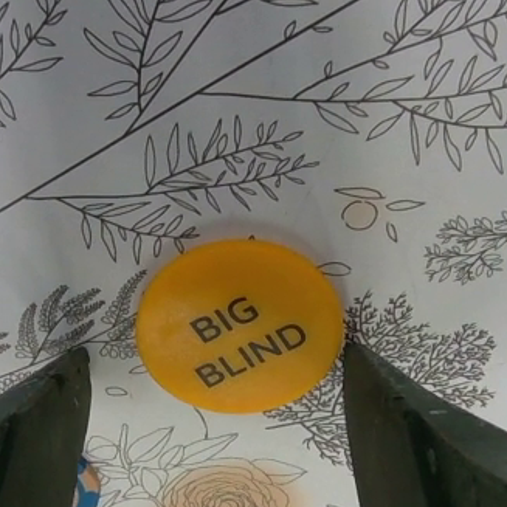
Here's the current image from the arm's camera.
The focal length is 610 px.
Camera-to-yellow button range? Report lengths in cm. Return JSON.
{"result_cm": 14.3}

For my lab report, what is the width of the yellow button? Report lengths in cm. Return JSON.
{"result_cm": 4.8}

